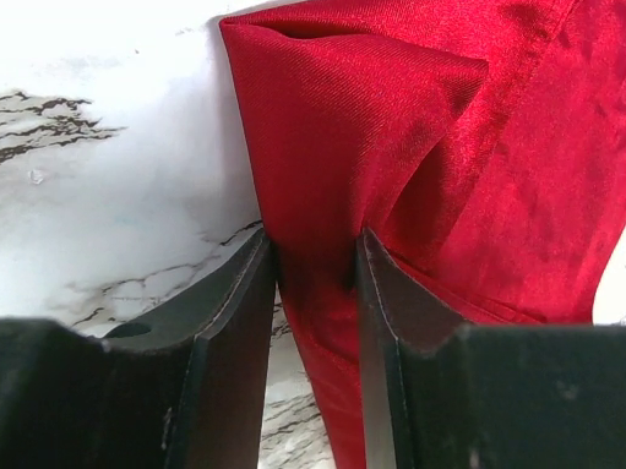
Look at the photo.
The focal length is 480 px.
Question: Looking down from my wrist, is the red napkin near (477, 104) off to my left?
1) Yes
2) No
Answer: 2

Question: Need depth of the red napkin near (477, 104) from the camera.
1) 31.3 cm
2) 10.4 cm
3) 54.4 cm
4) 18.0 cm
Answer: 4

